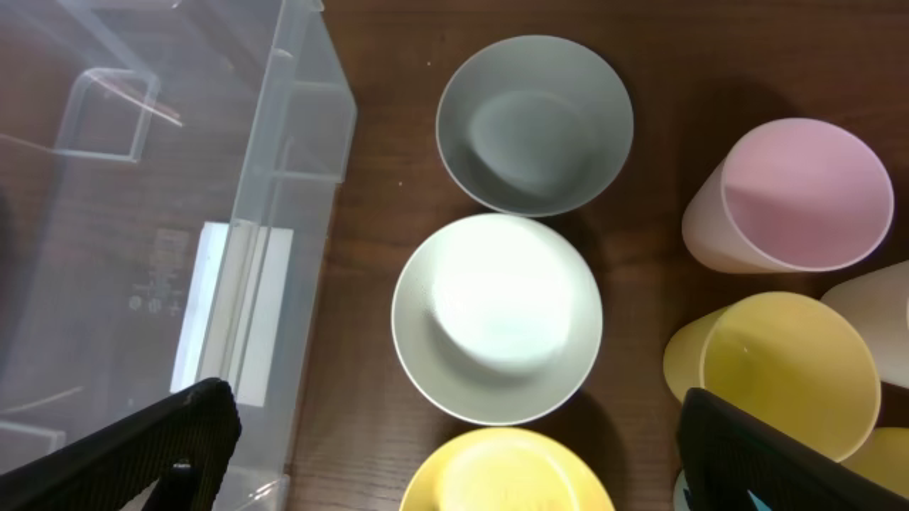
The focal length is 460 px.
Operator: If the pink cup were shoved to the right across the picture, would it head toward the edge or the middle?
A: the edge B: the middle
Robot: A
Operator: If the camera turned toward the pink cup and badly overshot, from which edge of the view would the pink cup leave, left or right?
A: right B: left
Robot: B
